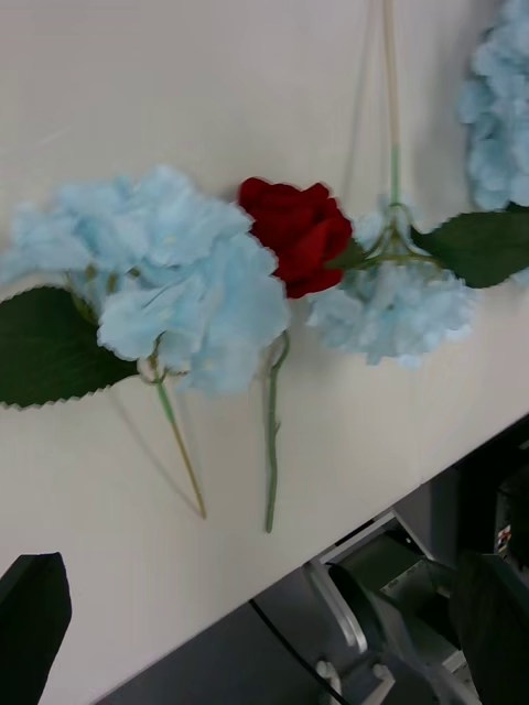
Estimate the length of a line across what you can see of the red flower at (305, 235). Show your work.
Real size ≈ 7.9 cm
Endpoints: (277, 184), (333, 287)
Size in the image = √((333 − 277)² + (287 − 184)²) = 117 px
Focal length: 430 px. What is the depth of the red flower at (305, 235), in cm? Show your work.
Depth = focal length × real size ÷ size in the image = 430 × 7.9 ÷ 117 = 29.0 cm
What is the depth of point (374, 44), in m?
0.323
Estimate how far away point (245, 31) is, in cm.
28.0
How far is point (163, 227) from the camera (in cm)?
19.8
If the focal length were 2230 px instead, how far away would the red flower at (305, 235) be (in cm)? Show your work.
Depth = focal length × real size ÷ size in the image = 2230 × 7.9 ÷ 117 = 150.6 cm
